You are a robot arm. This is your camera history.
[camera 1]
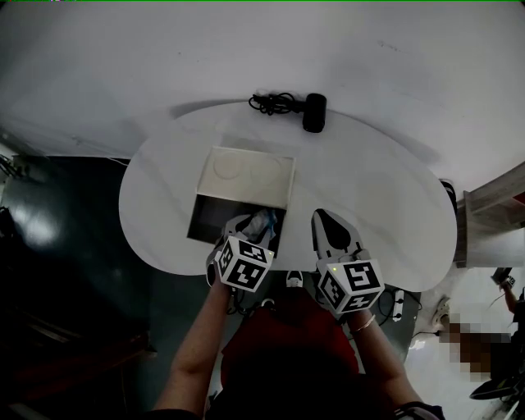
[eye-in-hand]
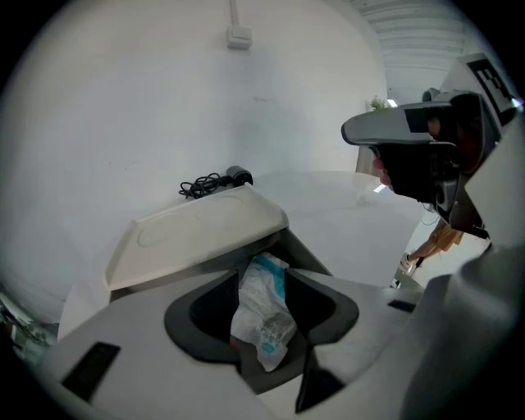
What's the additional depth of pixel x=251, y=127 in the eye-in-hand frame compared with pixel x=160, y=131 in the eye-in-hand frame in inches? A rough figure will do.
5
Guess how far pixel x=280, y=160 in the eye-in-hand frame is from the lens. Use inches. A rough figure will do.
22
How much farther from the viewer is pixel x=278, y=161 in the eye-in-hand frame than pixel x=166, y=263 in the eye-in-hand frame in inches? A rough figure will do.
17
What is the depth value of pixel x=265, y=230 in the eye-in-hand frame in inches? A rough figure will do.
6
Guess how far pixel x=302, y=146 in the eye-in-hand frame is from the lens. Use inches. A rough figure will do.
23
